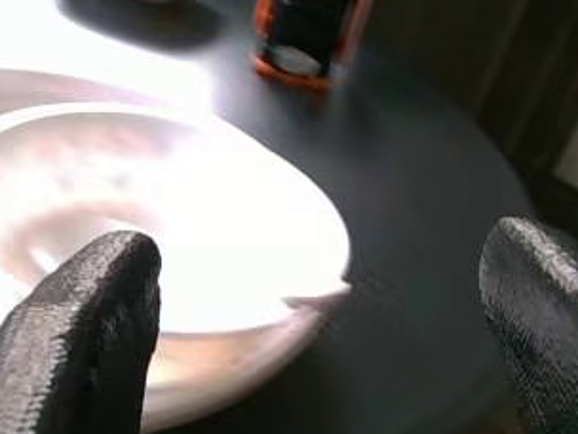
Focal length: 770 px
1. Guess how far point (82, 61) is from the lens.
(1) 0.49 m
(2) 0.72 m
(1)
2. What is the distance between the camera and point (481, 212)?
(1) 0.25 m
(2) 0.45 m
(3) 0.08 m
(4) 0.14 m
(2)
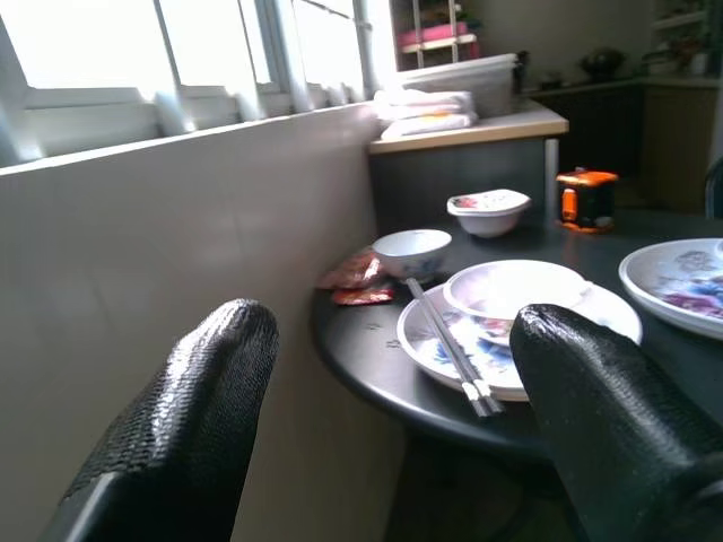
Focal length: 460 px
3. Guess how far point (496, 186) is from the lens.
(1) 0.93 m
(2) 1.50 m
(1)
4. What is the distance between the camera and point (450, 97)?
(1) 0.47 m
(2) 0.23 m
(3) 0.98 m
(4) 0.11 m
(3)
